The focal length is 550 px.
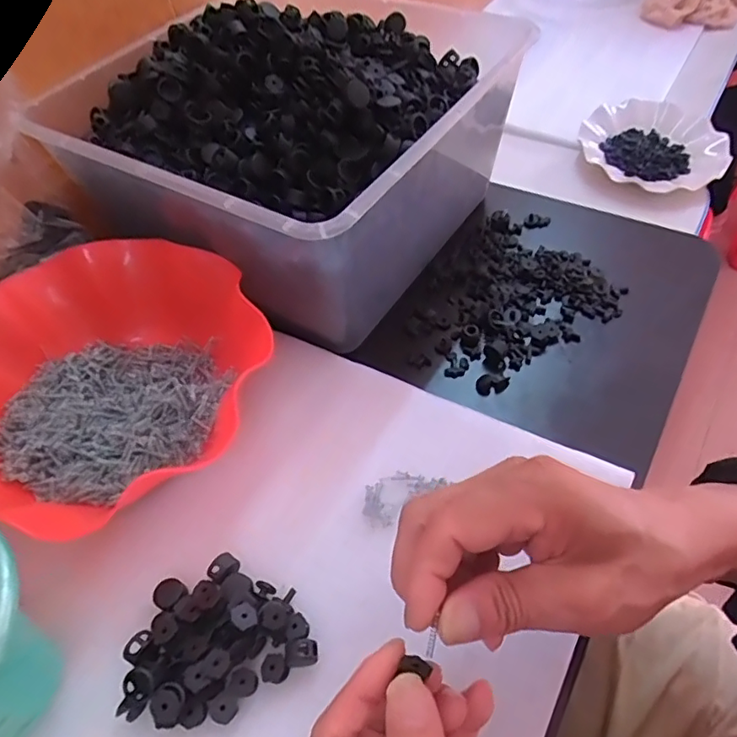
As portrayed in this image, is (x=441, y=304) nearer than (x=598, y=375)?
No

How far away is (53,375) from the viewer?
0.410 meters

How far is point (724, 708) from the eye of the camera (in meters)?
0.347

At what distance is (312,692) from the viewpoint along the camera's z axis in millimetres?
282

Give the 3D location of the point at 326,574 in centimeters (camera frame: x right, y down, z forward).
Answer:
(-2.4, 12.2, 32.2)

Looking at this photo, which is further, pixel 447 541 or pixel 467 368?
pixel 467 368

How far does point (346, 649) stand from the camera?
291 mm

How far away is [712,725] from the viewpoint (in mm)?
346

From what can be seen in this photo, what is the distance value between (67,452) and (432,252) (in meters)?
0.313

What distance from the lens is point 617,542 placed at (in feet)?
0.667

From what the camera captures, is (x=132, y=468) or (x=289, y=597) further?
(x=132, y=468)

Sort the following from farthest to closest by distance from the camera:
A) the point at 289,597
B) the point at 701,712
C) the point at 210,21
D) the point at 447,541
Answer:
the point at 210,21 → the point at 701,712 → the point at 289,597 → the point at 447,541

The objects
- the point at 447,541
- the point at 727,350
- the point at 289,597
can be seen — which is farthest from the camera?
the point at 727,350

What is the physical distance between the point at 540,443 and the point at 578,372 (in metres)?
0.083

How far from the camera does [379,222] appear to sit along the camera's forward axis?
36.3 centimetres

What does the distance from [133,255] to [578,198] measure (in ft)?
1.850

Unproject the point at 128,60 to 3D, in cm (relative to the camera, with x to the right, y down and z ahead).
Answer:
(-19.4, -25.0, 46.9)

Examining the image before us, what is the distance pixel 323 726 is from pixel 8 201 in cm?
41.7

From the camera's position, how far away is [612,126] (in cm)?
77.0

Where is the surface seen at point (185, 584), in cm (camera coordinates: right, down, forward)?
(-10.8, 12.8, 32.7)

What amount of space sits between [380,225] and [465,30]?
0.216 meters

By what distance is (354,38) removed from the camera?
18.48 inches

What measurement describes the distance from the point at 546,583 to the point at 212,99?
378mm
